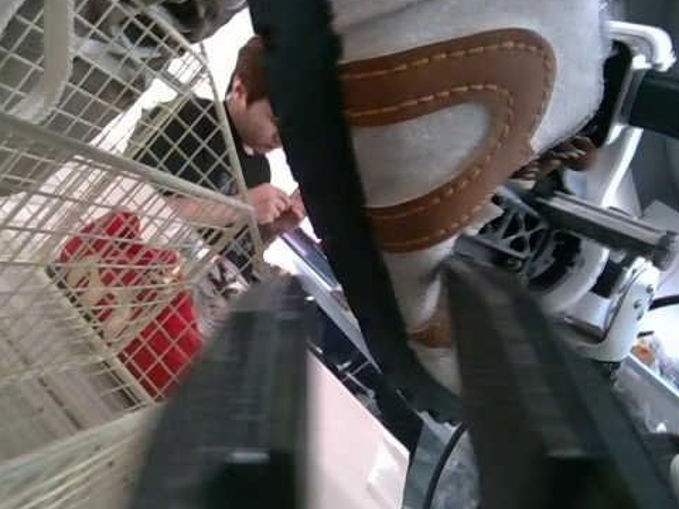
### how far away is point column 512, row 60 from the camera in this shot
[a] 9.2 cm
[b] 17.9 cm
a

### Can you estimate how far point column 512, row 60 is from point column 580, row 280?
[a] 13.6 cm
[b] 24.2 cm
a

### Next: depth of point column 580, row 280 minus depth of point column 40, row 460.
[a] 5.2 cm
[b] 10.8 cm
a

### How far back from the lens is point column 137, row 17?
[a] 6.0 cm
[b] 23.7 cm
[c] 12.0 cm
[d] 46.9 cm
b

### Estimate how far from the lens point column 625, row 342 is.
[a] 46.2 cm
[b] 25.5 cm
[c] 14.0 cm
b

